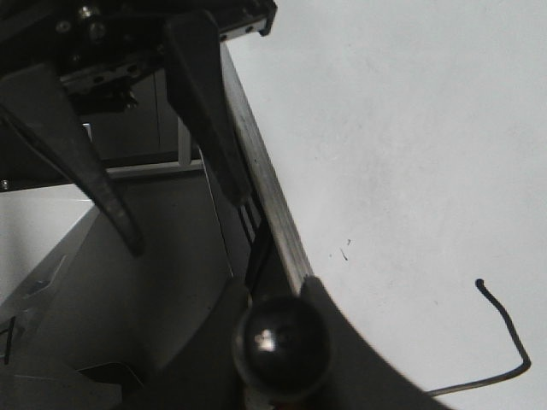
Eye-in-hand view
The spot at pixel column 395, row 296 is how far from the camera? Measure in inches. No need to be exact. 11 inches
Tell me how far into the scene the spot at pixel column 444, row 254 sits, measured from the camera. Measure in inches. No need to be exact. 11 inches
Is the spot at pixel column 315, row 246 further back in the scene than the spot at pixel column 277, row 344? yes
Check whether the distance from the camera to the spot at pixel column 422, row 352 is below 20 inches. yes
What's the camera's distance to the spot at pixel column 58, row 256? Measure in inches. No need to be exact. 17 inches
